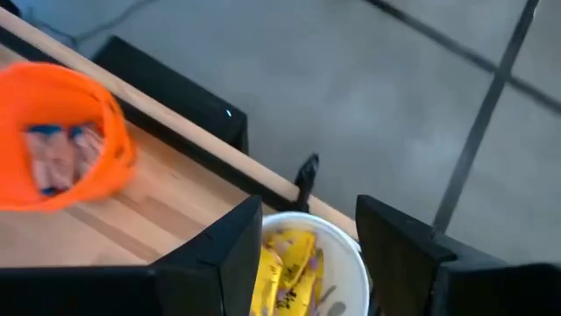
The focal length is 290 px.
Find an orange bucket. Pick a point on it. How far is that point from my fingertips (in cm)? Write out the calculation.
Where the fingertips would meet: pixel (313, 206), depth ≈ 10.9 cm
Orange bucket: pixel (49, 96), depth ≈ 32.1 cm
Ahead = object depth - fingertip depth = 32.1 - 10.9 = 21.2 cm
Right of the fingertips ≈ -28.1 cm
Down from the fingertips ≈ -8.9 cm
Total distance = √(ahead² + right² + down²) = √(21.2² + (-28.1)² + (-8.9)²) = 36.3 cm
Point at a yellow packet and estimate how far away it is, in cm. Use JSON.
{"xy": [269, 269], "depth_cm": 29.2}
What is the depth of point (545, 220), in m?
1.37
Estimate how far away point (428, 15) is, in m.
1.58
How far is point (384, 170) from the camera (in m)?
1.33
